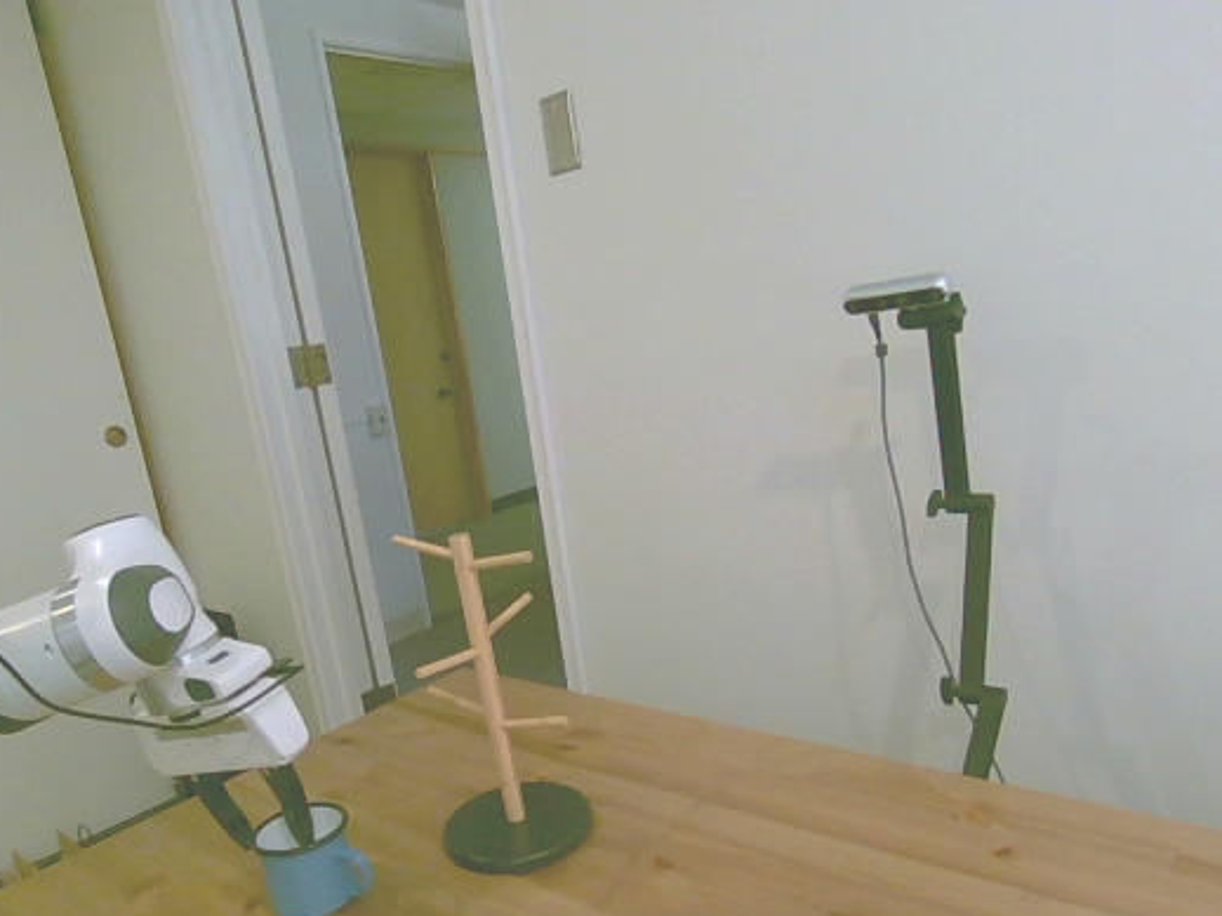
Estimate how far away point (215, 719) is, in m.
0.852
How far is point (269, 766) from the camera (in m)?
0.854
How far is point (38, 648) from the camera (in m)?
0.715
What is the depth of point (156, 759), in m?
0.916
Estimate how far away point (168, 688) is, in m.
0.821
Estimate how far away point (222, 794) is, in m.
0.922
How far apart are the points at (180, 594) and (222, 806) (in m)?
0.252
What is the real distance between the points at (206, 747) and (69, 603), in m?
0.211
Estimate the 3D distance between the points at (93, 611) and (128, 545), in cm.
9.1
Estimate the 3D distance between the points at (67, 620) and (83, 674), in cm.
4.4
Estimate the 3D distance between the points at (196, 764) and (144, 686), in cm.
10.6
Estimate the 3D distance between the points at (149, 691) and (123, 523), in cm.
15.0
